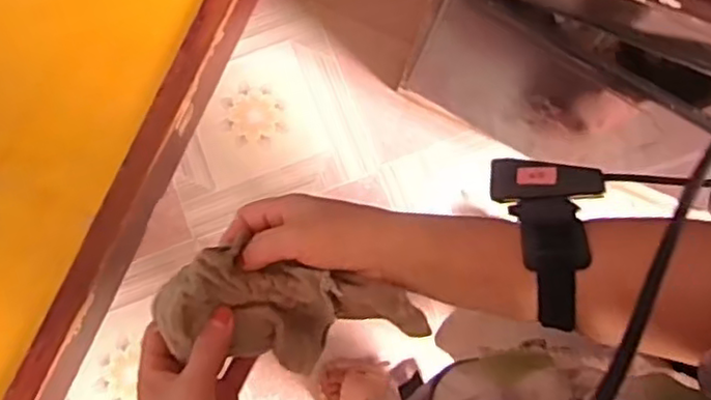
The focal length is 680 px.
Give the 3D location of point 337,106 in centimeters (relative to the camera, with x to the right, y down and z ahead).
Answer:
(-4.5, -21.6, 153.8)

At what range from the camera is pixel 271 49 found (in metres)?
1.536

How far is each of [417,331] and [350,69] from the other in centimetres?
115.4

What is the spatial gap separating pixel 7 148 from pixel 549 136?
1091 mm

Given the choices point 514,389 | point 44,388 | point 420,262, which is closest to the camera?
point 514,389

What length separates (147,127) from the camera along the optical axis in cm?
106.0

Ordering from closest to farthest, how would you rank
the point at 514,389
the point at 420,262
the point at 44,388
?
the point at 514,389, the point at 420,262, the point at 44,388

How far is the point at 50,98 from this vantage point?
1.024 metres

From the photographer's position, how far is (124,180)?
3.464 feet

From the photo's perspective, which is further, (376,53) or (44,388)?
(376,53)

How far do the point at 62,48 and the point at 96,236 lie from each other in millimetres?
307

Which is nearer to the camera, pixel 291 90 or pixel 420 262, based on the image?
pixel 420 262

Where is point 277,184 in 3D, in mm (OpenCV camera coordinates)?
(-175, -35, 1480)

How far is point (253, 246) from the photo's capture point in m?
0.463

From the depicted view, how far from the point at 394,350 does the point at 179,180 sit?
586mm

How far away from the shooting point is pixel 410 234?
0.433 metres

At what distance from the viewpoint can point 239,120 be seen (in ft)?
4.848

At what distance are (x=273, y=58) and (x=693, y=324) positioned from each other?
4.154 ft

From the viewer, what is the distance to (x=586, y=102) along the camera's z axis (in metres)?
1.461

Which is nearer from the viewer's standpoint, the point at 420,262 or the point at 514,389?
the point at 514,389

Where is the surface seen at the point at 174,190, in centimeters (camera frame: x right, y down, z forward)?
(-40.1, -2.3, 147.0)

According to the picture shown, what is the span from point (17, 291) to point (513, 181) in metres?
0.848

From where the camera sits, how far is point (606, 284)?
1.354 ft
